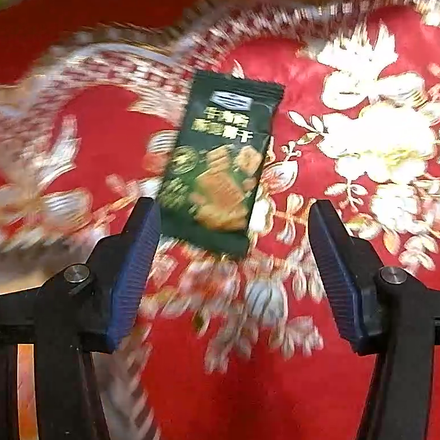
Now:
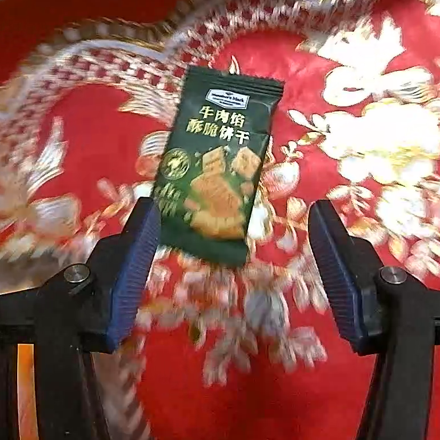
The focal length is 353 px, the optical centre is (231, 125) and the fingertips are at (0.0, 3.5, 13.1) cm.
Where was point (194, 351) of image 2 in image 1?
[197, 339]
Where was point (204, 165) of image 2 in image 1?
[209, 162]
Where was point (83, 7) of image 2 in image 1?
[96, 12]
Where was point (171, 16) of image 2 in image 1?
[179, 22]
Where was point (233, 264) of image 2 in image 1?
[236, 255]
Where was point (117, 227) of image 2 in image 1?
[121, 223]
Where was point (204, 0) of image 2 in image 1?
[210, 8]
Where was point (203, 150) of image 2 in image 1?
[208, 148]
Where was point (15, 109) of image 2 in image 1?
[27, 107]
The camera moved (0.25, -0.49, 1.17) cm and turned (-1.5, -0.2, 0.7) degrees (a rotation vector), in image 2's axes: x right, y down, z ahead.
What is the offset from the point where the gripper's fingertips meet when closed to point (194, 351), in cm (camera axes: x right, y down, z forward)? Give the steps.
Same point in image 1: (197, 339)
Lens distortion: too large to triangulate
Estimated depth ≈ 14.0 cm
Right of the camera ≈ -1.7 cm
Down from the camera ≈ 10.6 cm
From the fingertips = (right, down, depth) − fingertips = (-1.7, 10.6, 14.0) − (0.0, 3.5, 13.1) = (-1.7, 7.1, 0.9) cm
Between the fingers? no
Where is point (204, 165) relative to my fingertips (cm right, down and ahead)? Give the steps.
Same point in image 1: (209, 162)
Lens distortion: small
With the camera's turn undone = (209, 162) rotated by (1.5, 0.2, -0.7) degrees = (211, 153)
Parallax in y = 153 − 165 = -12 px
Pixels from centre = 153 − 125 = 28 px
Depth = (focal length × move down − pixels from centre × move ahead) ÷ parallax = (353 × (-0.49) − 28 × 1.17) ÷ (-12) = (-172.97 − 32.76) ÷ (-12) = -205.73 ÷ (-12) = 17.1 cm
Right of the camera = (x − centre x) × depth ÷ focal length = (204 − 231) × 17.1 ÷ 353 = -1.3 cm
Down from the camera = (y − centre y) × depth ÷ focal length = (165 − 125) × 17.1 ÷ 353 = 1.9 cm
From the fingertips = (right, down, depth) − fingertips = (-1.3, 1.9, 17.1) − (0.0, 3.5, 13.1) = (-1.3, -1.6, 4.0) cm
Between the fingers? no
